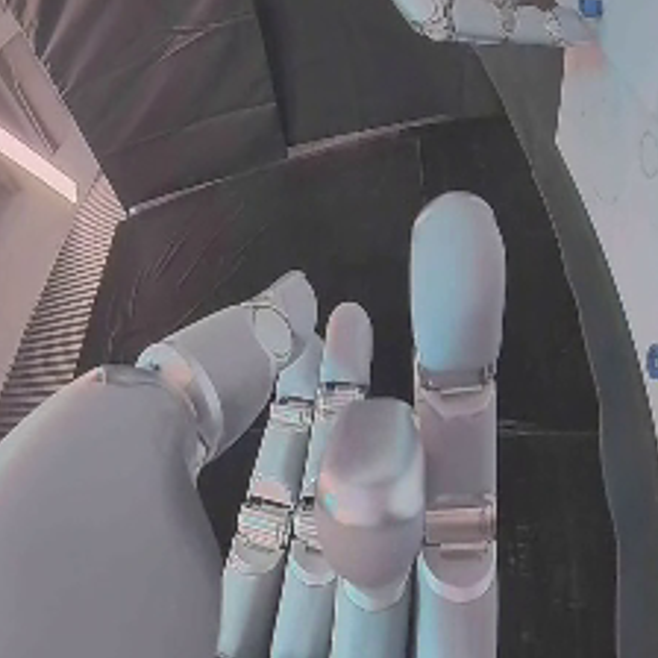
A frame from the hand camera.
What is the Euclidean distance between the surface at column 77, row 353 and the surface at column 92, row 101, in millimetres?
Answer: I get 703 mm.
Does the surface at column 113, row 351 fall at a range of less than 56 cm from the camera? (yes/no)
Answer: No.
